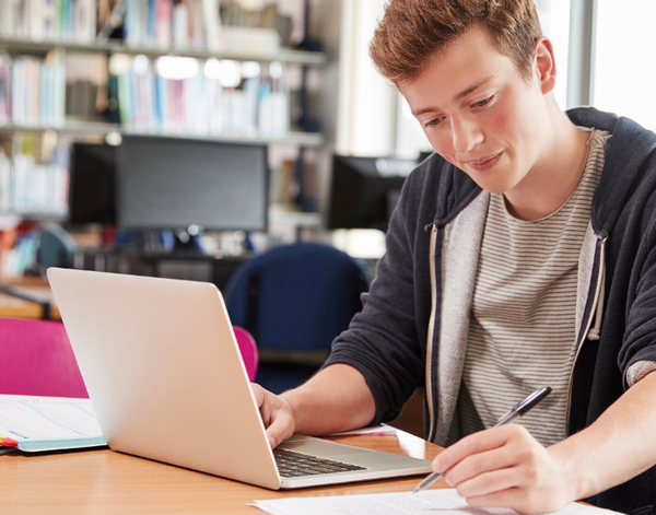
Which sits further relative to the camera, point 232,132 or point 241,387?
point 232,132

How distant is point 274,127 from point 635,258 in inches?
155

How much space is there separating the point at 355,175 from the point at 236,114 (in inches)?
45.7

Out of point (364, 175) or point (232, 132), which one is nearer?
point (364, 175)

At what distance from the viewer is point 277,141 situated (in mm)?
5000

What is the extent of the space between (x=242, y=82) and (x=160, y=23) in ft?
1.74

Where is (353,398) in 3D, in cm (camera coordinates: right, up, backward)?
(4, -20, -134)

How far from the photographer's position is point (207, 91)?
4.89 metres

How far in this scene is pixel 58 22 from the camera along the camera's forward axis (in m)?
4.70

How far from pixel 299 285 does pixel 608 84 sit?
131 cm

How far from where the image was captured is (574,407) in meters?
1.36

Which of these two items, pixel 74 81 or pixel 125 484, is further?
pixel 74 81

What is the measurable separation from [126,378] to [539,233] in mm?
695

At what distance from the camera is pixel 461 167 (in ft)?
4.34

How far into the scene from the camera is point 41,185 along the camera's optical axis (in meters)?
4.64

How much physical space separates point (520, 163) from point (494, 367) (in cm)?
36

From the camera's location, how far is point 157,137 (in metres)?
4.06

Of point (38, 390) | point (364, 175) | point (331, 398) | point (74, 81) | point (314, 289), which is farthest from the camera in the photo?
point (74, 81)

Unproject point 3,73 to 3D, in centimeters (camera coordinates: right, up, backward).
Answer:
(-158, 90, -457)

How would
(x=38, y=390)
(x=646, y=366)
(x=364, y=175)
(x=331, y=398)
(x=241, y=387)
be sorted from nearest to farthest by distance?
(x=241, y=387) → (x=646, y=366) → (x=331, y=398) → (x=38, y=390) → (x=364, y=175)

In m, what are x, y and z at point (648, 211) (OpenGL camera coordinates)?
(0.44, 0.06, -1.27)

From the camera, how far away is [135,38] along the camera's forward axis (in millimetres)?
4781

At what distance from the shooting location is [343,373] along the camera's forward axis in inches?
54.9
